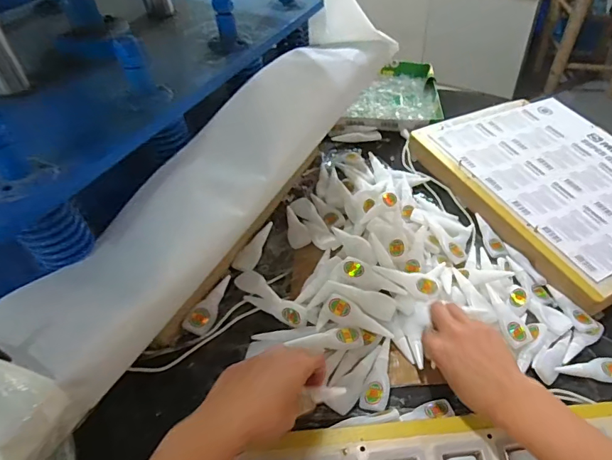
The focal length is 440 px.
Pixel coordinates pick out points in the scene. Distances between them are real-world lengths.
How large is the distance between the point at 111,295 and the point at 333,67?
390 millimetres

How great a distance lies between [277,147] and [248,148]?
41 millimetres

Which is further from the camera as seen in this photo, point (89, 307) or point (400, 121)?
point (400, 121)

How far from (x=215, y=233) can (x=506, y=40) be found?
2283 millimetres

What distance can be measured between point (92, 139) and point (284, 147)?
185 mm

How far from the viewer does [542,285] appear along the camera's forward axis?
53.8cm

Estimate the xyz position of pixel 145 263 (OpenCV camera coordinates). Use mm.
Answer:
(-129, 31, 407)

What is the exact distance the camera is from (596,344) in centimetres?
48.4

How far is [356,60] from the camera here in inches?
25.60

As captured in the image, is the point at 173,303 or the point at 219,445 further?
the point at 173,303

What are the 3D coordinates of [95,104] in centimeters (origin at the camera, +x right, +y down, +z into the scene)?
(-18.2, -11.0, 46.6)

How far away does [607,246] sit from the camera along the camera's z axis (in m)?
0.54

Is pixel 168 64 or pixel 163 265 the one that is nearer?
pixel 163 265

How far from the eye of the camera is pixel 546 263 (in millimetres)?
554

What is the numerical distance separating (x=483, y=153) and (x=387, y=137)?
0.18 m

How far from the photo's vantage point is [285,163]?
20.65 inches

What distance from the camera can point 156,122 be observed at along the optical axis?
0.47 metres

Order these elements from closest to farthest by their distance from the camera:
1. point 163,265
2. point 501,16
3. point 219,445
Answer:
point 219,445, point 163,265, point 501,16

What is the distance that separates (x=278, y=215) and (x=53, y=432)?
39.5 centimetres

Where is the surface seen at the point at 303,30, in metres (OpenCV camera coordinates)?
(0.005, -0.267, 0.651)

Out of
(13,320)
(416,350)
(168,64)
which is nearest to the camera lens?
(13,320)

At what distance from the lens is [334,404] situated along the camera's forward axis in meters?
0.46

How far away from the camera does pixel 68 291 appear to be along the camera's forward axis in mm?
383
